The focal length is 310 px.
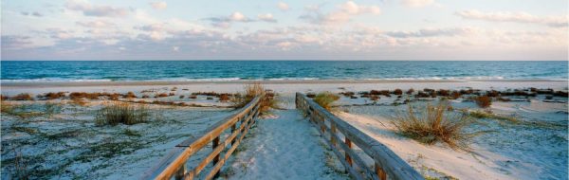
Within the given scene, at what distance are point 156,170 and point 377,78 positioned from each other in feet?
140

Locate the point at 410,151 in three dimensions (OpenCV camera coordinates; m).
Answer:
(2.66, 1.30, 6.68)

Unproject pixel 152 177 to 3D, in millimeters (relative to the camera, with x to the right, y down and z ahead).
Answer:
(-1148, 761, 2732)

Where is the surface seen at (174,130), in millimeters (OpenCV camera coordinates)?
(-3119, 1148, 8969)

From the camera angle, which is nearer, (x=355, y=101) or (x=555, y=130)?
(x=555, y=130)

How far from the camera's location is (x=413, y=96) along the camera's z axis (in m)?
20.8

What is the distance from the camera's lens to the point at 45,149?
22.2 ft

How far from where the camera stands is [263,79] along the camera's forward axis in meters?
42.2

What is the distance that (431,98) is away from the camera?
64.6ft

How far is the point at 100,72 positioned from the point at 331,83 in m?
45.5

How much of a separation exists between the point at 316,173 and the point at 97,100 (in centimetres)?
1552

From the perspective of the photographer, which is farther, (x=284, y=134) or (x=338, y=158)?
(x=284, y=134)

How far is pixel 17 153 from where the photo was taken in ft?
21.1

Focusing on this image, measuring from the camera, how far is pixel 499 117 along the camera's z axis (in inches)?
438

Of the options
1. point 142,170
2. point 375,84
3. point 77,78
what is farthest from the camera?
point 77,78

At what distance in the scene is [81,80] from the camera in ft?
133

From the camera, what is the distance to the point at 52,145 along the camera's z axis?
7027 mm

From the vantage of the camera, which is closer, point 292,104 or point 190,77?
point 292,104

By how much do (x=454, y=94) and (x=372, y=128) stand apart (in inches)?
579

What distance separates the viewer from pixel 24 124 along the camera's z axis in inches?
358

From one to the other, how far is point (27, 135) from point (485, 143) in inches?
454

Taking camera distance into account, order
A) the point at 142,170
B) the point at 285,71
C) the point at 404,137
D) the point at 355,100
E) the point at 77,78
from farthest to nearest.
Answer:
the point at 285,71 > the point at 77,78 > the point at 355,100 > the point at 404,137 > the point at 142,170

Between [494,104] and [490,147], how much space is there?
8877 millimetres
